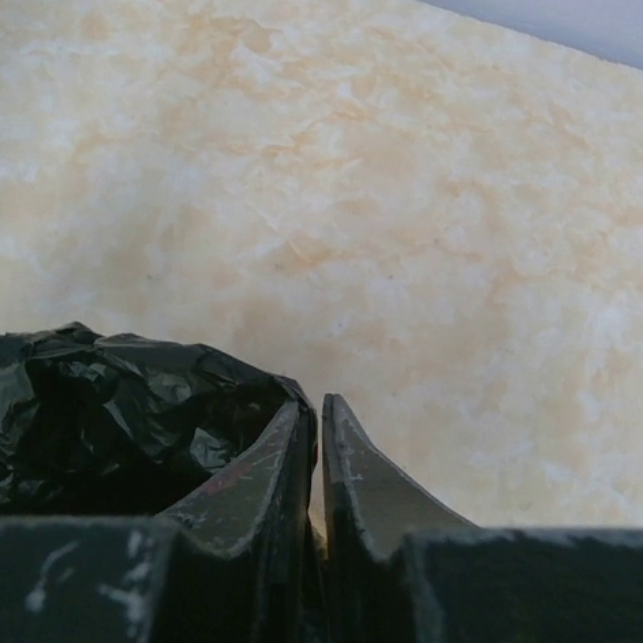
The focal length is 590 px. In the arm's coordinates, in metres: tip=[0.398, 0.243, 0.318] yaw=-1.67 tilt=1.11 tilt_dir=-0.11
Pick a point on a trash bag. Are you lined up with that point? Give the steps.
Trash bag: at (59, 422)
Spot straight below the gripper: (314, 449)
Error right in the image ≈ -0.066 m
Error up in the image ≈ -0.004 m
Image right, in the arm's axes = (cos(yaw), sin(yaw)) = (cos(-1.67), sin(-1.67)) = (-0.099, -0.995)
Image up, in the arm's axes = (-sin(yaw), cos(yaw)) = (0.995, -0.099)
Move = error right × image right + error up × image up = -0.066 × (-0.099, -0.995) + (-0.004) × (0.995, -0.099) = (0.003, 0.066) m
Goal = tip + move = (0.398, 0.243) + (0.003, 0.066) = (0.401, 0.309) m
Distance to move = √(0.003² + 0.066²) = 0.066 m
Lined up (within 0.02 m)? 0.066 ≥ 0.02, so no
